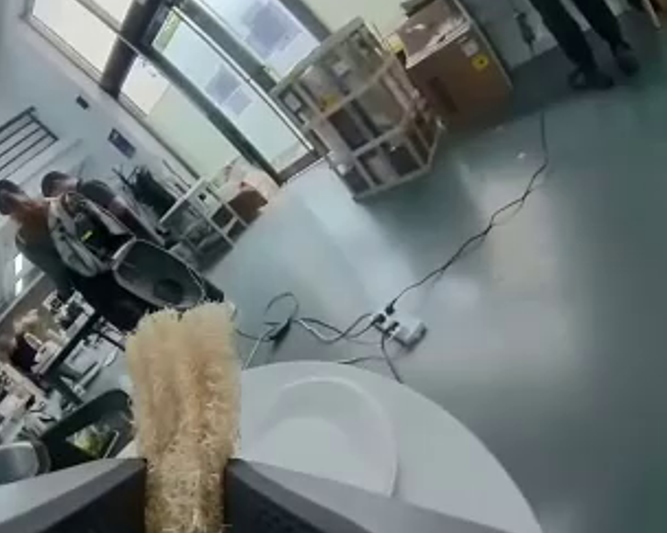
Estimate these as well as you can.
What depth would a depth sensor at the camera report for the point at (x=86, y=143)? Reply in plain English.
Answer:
The point at (x=86, y=143) is at a depth of 3.80 meters.
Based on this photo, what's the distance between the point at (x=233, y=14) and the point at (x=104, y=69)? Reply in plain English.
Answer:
The real-world distance between the point at (x=233, y=14) and the point at (x=104, y=69) is approximately 1.99 meters.
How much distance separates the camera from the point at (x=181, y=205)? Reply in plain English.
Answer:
The point at (x=181, y=205) has a depth from the camera of 3.33 meters.
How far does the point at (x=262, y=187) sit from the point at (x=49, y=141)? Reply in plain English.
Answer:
The straight-line distance between the point at (x=49, y=141) and the point at (x=262, y=187) is 3.52 meters.
